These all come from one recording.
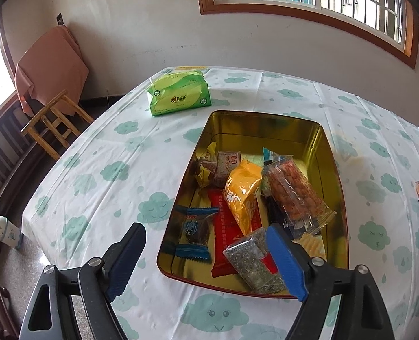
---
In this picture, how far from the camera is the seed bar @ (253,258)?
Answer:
13.0 cm.
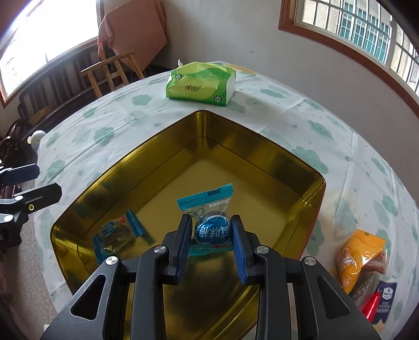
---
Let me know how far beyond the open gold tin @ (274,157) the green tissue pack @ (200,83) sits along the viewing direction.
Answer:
9.8 cm.
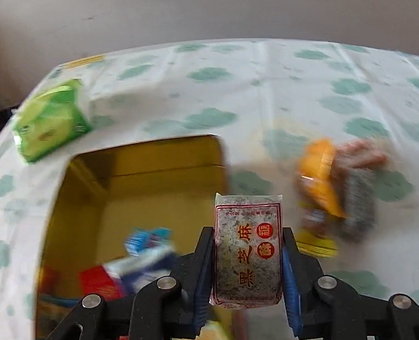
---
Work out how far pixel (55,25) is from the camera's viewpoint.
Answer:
107.6 cm.
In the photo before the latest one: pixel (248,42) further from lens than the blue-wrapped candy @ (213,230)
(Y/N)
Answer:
Y.
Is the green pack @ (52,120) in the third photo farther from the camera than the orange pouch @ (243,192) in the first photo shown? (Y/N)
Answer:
Y.
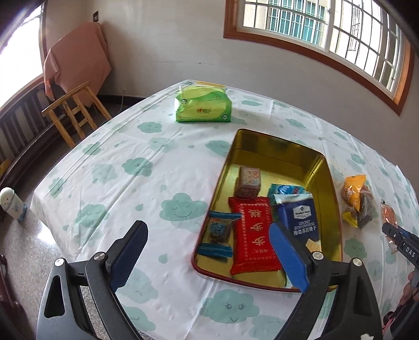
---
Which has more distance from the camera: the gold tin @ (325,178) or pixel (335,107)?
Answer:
Pixel (335,107).
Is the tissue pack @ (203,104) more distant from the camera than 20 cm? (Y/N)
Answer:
Y.
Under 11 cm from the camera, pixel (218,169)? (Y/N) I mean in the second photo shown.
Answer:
N.
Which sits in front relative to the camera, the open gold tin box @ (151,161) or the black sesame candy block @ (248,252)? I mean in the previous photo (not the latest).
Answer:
The black sesame candy block.
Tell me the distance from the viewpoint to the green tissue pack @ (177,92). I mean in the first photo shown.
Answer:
34.3 cm.
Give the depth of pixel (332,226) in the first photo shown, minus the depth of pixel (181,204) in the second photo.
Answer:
4.7 cm.
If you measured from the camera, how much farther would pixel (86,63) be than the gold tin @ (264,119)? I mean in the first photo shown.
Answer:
119.1 cm.
